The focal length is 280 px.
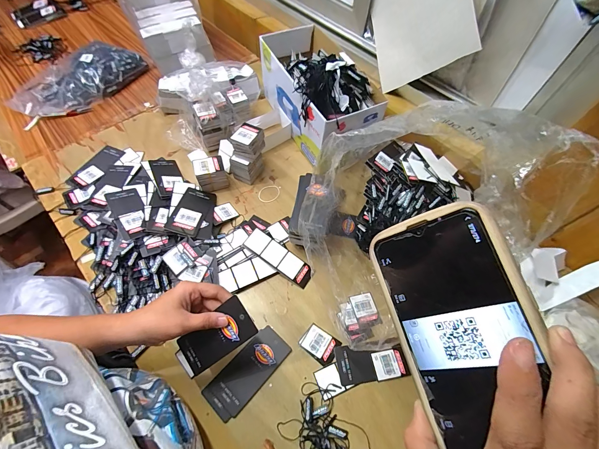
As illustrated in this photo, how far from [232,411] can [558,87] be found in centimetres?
64.3

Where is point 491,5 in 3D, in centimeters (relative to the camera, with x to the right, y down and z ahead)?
(27.5, -31.3, 40.7)

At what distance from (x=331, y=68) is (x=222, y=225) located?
0.309m

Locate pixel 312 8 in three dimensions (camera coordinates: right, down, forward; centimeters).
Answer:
(3.1, -53.5, 70.3)

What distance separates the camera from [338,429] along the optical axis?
360 mm

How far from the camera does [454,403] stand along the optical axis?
0.581 ft

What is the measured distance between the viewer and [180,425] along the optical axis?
29.3cm

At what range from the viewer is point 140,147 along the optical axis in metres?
0.581

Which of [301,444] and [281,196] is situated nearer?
[301,444]

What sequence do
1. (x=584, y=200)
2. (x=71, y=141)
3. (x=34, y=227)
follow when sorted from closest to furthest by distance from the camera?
(x=584, y=200), (x=71, y=141), (x=34, y=227)

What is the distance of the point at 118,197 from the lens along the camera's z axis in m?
0.481

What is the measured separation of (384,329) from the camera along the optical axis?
418mm

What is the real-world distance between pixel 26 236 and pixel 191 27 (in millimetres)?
1496

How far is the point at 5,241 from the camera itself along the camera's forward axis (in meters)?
1.383

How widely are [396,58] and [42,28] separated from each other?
0.987m

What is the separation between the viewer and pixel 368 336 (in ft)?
1.366

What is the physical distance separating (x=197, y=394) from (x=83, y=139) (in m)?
0.543

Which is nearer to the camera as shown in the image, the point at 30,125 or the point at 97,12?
the point at 30,125

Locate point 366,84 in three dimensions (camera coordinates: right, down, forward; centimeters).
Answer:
(11.7, -24.4, 49.4)

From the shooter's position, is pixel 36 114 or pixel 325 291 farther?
pixel 36 114

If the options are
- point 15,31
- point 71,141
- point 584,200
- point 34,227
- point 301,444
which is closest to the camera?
point 301,444

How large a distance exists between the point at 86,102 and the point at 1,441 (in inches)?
26.89

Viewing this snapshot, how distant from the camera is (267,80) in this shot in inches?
24.98
